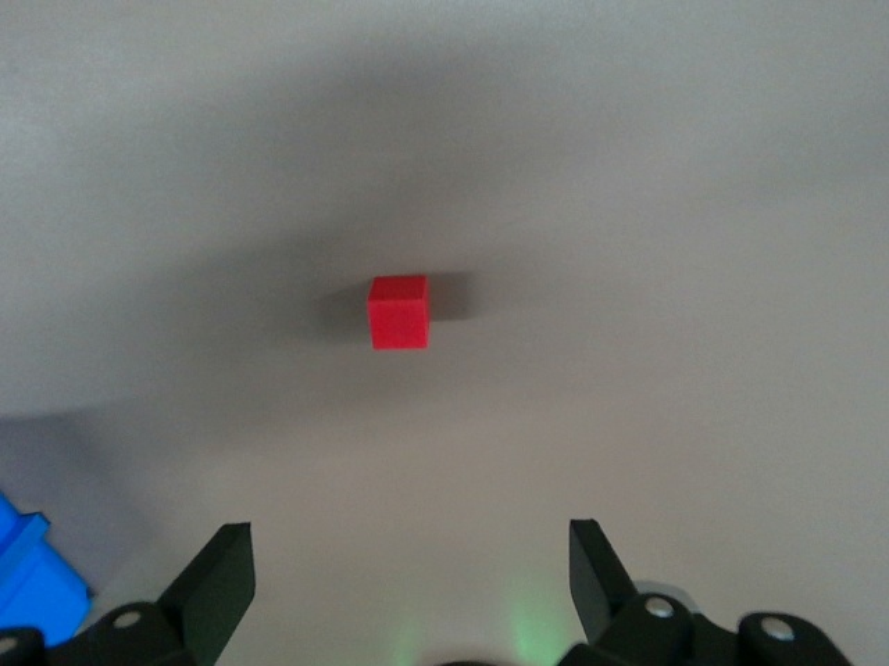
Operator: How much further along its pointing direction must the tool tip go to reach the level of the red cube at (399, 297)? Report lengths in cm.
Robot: ~17 cm
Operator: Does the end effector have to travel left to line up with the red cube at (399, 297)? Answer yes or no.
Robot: yes
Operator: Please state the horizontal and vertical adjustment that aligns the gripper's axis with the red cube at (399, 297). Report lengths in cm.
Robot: left 2 cm / up 6 cm
